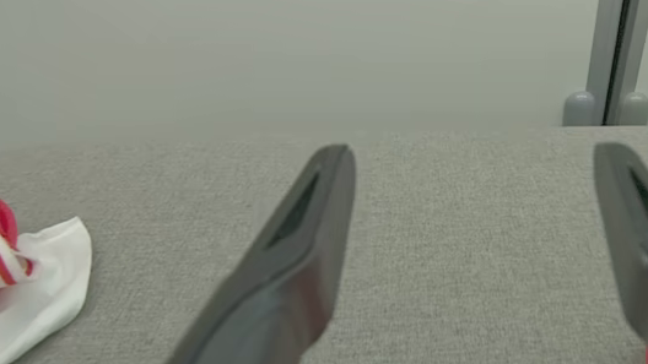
Operator: depth check: the surface at (x=574, y=277) beyond the surface at (x=196, y=142)? (yes/no)
Robot: No.
Operator: Calculate the distance from the surface at (x=593, y=26) to the surface at (x=254, y=308).
Robot: The estimated distance from the surface at (x=254, y=308) to the surface at (x=593, y=26) is 69.9 centimeters.
Operator: What is the range offset of the surface at (x=436, y=16) behind the surface at (x=312, y=224)?
Robot: Depth-wise, the surface at (x=436, y=16) exceeds the surface at (x=312, y=224) by 60.0 centimeters.
Operator: In this picture, how far from the camera is the surface at (x=593, y=26)?
Robot: The estimated depth of the surface at (x=593, y=26) from the camera is 66.2 centimeters.
